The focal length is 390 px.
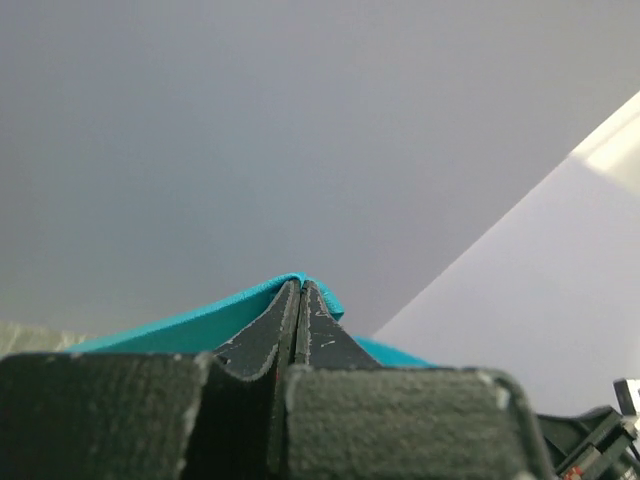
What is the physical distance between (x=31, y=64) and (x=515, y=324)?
3.127 ft

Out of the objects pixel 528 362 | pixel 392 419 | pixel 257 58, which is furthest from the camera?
pixel 528 362

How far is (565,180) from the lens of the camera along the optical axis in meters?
0.876

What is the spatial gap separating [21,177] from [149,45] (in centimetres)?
25.1

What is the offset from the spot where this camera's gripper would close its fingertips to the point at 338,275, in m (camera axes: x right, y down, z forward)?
(0.051, 0.057, 0.735)

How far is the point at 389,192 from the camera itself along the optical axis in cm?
77.3

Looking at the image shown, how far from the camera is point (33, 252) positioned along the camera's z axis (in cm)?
59.4

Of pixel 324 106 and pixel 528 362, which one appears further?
pixel 528 362

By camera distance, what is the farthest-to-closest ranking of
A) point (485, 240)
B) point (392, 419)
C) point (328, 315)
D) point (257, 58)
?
point (485, 240)
point (257, 58)
point (328, 315)
point (392, 419)

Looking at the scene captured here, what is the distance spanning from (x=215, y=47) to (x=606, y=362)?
85.5cm

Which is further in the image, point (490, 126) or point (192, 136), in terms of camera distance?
point (490, 126)

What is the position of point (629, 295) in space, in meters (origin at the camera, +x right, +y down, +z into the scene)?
(0.589, 0.100, 0.733)

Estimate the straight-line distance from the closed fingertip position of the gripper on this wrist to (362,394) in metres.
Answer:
0.118

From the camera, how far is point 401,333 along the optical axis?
1053 millimetres

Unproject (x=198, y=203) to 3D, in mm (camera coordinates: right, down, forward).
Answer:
(-197, -64, 642)

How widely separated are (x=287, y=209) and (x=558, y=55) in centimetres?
55.7

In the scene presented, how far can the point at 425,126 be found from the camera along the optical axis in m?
0.697

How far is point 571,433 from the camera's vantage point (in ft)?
1.451

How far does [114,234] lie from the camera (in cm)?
62.3

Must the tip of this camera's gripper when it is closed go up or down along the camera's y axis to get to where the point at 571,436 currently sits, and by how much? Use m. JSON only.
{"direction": "down", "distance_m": 0.203}

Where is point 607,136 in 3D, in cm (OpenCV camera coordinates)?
(62.8, -23.1, 84.2)

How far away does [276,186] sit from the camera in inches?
26.49

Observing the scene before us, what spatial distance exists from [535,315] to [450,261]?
23.7 cm

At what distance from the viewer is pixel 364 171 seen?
28.24 inches

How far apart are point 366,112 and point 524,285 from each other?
543mm

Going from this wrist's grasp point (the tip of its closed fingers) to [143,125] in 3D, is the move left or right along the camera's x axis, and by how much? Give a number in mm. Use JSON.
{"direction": "left", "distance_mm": 235}

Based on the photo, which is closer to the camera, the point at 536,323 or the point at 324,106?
the point at 324,106
